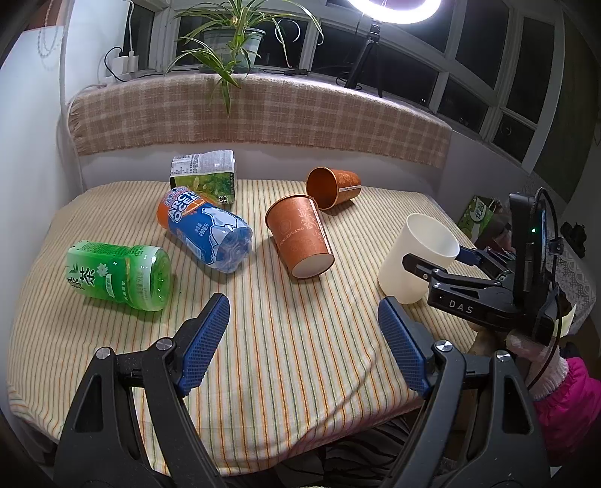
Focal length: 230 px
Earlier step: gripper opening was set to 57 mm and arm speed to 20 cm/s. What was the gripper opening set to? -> The gripper opening was set to 57 mm.
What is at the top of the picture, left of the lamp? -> It is a potted plant with long, narrow leaves.
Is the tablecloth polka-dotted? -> No, it's striped
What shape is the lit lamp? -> A ring
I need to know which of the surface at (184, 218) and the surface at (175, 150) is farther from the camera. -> the surface at (175, 150)
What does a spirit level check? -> Whether a surface is level or plumb
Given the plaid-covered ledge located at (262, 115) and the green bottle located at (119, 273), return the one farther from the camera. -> the plaid-covered ledge
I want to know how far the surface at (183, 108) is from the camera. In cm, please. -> 33.0 centimeters
